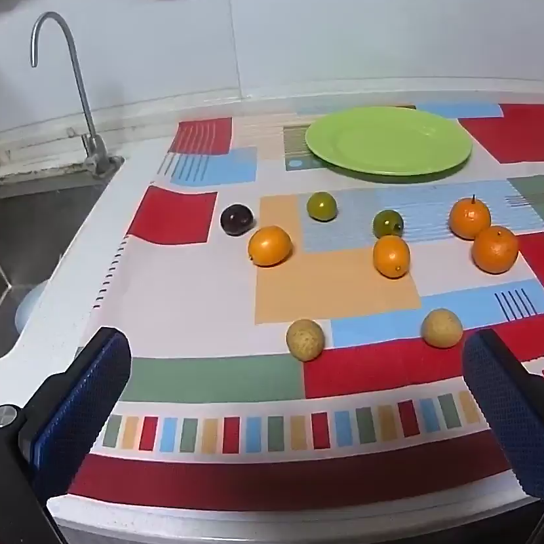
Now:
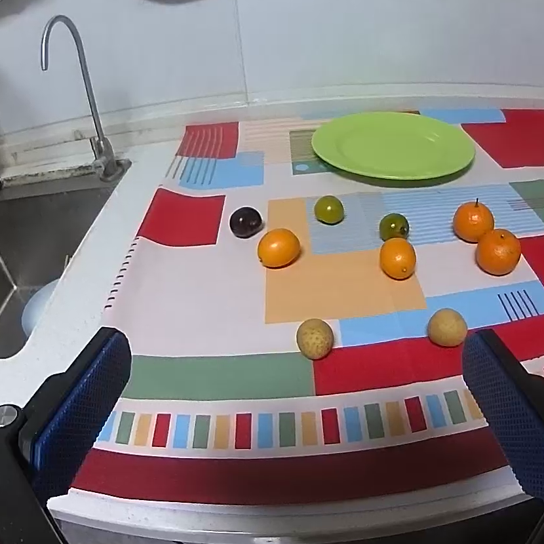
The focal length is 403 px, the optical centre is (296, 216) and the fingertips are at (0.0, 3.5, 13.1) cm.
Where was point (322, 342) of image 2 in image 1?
[312, 343]
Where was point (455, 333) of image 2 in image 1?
[449, 334]
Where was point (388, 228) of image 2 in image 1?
[382, 225]
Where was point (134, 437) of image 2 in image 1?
[121, 440]
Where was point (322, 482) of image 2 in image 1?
[313, 487]
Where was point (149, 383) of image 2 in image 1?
[138, 384]
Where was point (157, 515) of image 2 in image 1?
[143, 520]
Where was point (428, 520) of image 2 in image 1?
[425, 525]
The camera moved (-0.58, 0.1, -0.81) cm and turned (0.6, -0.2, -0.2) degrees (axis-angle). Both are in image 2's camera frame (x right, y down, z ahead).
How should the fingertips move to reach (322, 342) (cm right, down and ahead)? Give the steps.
In image 1: (312, 343)
Lens distortion: small
Corrected for the turn = (312, 343) rotated by (-0.6, 0.2, 0.2) degrees = (313, 348)
Shift in x = 313 − 322 = -9 px, too small to triangulate
Depth ≈ 25.8 cm
Right of the camera ≈ 1.8 cm
Down from the camera ≈ 8.3 cm
Offset = (right, down, depth) − fingertips = (1.8, 8.3, 25.8) − (0.0, 3.5, 13.1) = (1.8, 4.8, 12.7) cm
Between the fingers? no
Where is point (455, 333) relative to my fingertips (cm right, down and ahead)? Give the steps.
In image 1: (449, 334)
Lens distortion: too large to triangulate
Depth ≈ 25.3 cm
Right of the camera ≈ 10.9 cm
Down from the camera ≈ 8.0 cm
Offset = (right, down, depth) − fingertips = (10.9, 8.0, 25.3) − (0.0, 3.5, 13.1) = (10.9, 4.5, 12.2) cm
Between the fingers? no
